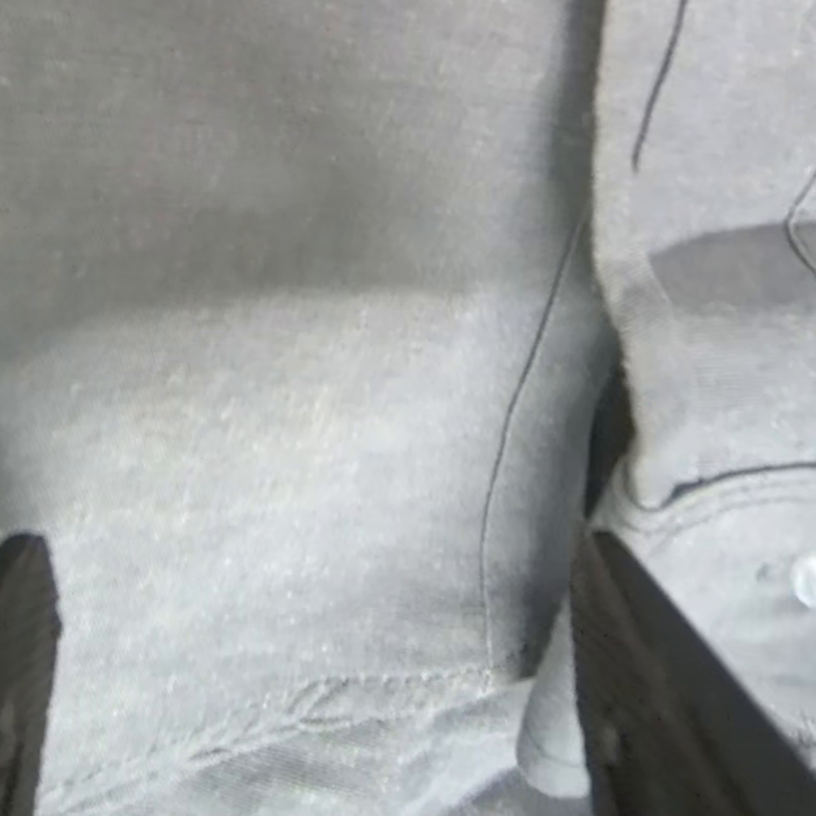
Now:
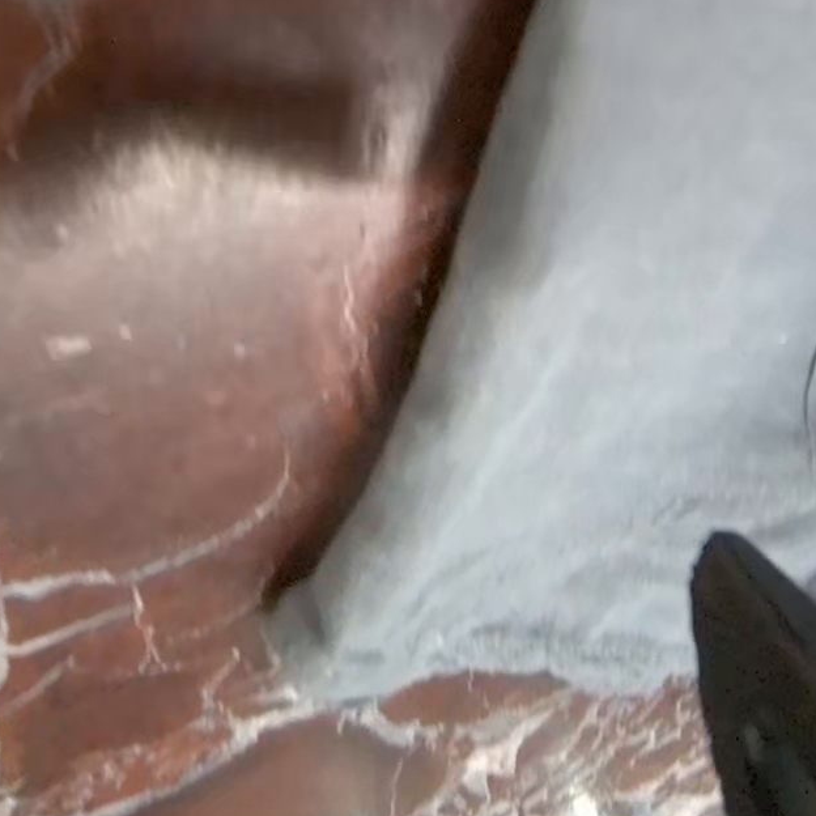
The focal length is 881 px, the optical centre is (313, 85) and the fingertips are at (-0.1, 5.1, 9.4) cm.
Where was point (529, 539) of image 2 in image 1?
[102, 737]
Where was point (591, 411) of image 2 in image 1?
[153, 585]
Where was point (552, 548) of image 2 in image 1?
[140, 747]
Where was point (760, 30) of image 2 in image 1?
[264, 134]
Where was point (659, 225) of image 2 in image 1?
[195, 362]
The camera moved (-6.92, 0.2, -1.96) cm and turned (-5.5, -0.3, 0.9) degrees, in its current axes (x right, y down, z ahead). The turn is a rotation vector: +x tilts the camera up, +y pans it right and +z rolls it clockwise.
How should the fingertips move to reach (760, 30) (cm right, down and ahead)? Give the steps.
Same point in image 1: (264, 134)
Lens distortion: small
With the camera's turn undone = (264, 134) rotated by (5.5, 0.3, -0.9) degrees = (269, 50)
Shift in x = 269 − 760 = -491 px
Pixels from centre = 269 − 313 = -44 px
Depth = (focal length × move right − pixels from centre × move ahead) / shift = (881 × (-6.92) − (-44) × (-1.96)) / (-491) = (-6096.52 − 86.24) / (-491) = -6182.76 / (-491) = 12.6 cm
Right of the camera = (x − centre x) × depth / focal length = (760 − 313) × 12.6 / 881 = 6.4 cm
Down from the camera = (y − centre y) × depth / focal length = (30 − 85) × 12.6 / 881 = -0.8 cm
From the fingertips = (right, down, depth) − fingertips = (6.4, -0.8, 12.6) − (-0.1, 5.1, 9.4) = (6.5, -5.9, 3.2) cm
Would closing now pinch that exact spot? no
